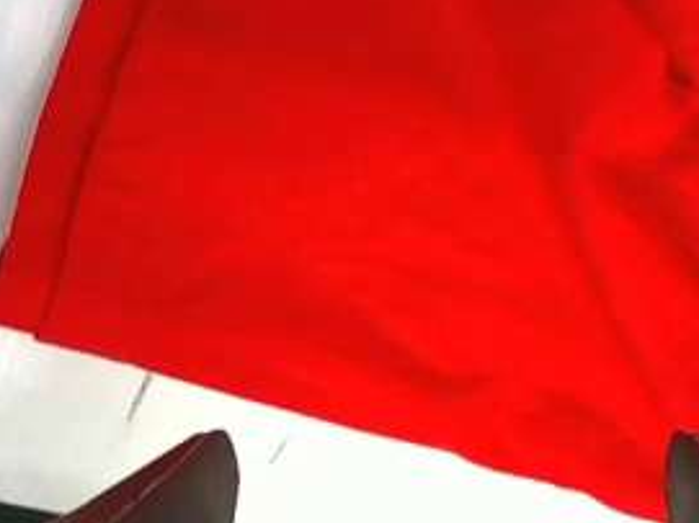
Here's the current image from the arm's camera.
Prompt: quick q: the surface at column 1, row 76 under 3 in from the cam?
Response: no

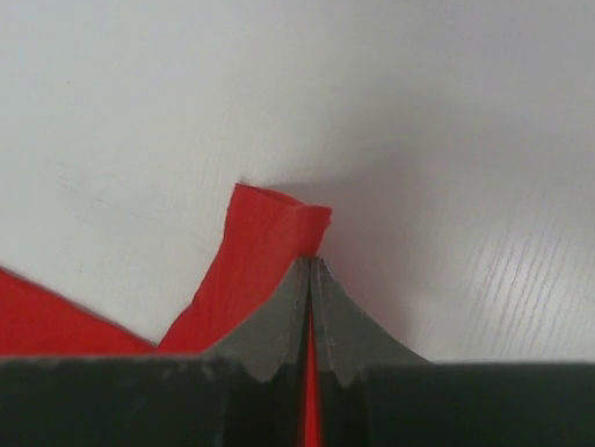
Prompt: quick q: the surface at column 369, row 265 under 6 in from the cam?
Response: no

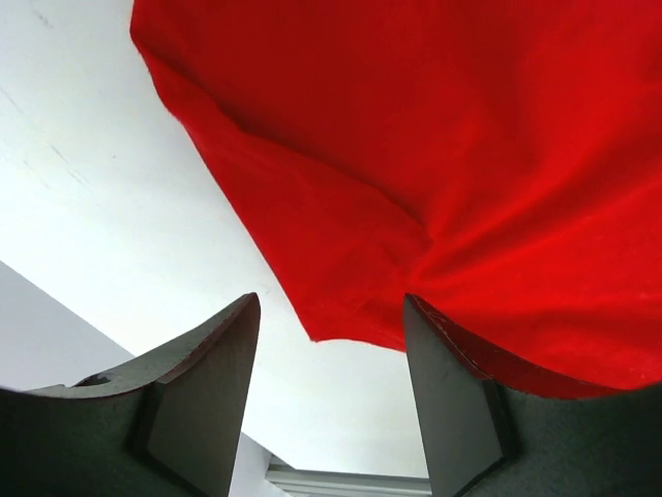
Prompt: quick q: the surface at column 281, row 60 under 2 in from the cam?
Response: no

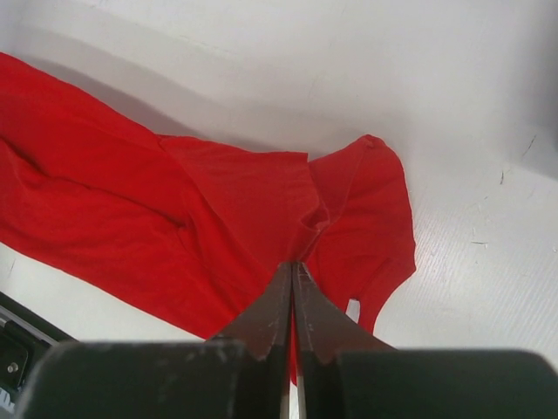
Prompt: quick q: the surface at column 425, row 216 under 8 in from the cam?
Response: no

